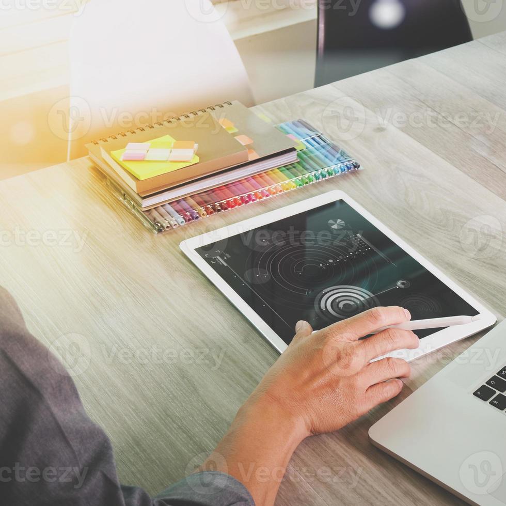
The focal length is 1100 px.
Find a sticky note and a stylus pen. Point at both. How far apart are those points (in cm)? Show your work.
Sticky note: pixel (152, 165), depth ≈ 128.5 cm
Stylus pen: pixel (432, 323), depth ≈ 115.6 cm
Offset across the image ≈ 36.8 cm
Depth offset = 128.5 - 115.6 = 12.9 cm
Straight-line distance = √(offset across the image² + depth offset²) = √(36.8² + 12.9²) = 39.0 cm
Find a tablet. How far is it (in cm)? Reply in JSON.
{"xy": [328, 273], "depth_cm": 123.4}
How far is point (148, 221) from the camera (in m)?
1.280
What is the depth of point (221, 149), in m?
1.324
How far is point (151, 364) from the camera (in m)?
1.122
